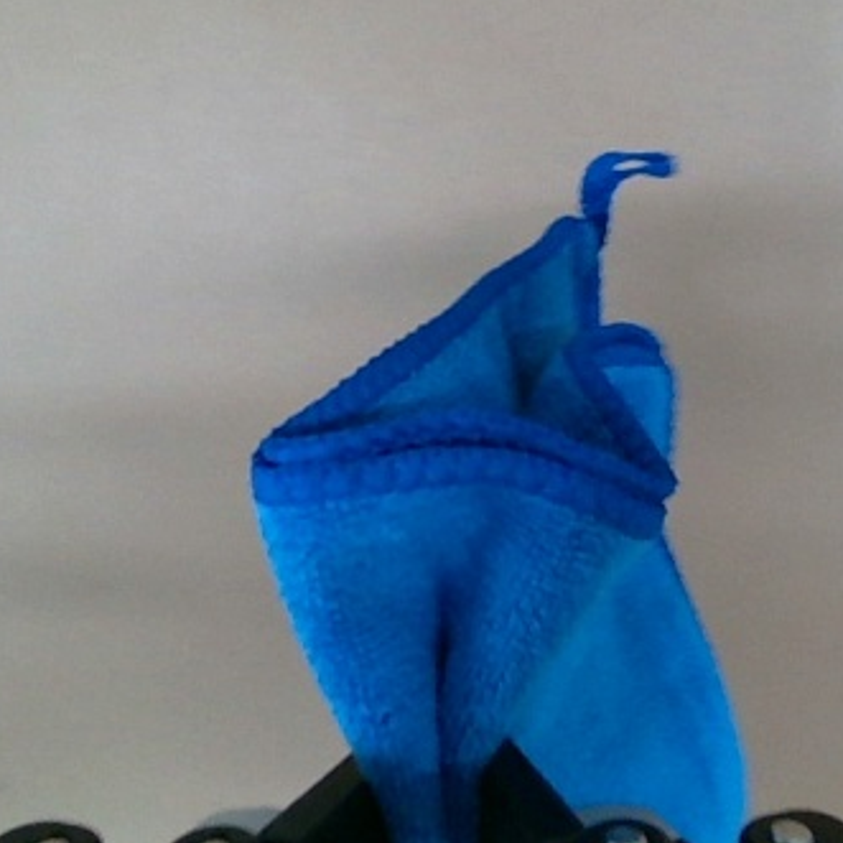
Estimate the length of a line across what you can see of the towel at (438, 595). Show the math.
Real size ≈ 5.7 cm
Edges: (288, 613), (675, 567)
Apparent size = sqrt((675 - 288)^2 + (613 - 567)^2) = 390 px
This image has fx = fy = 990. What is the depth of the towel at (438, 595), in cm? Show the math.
Depth = focal length * real size / apparent size = 990 * 5.7 / 390 = 14.5 cm
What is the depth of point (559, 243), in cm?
16.5
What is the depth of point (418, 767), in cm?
13.6
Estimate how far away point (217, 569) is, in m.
0.56
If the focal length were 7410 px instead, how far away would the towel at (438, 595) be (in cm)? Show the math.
Depth = focal length * real size / apparent size = 7410 * 5.7 / 390 = 108.3 cm
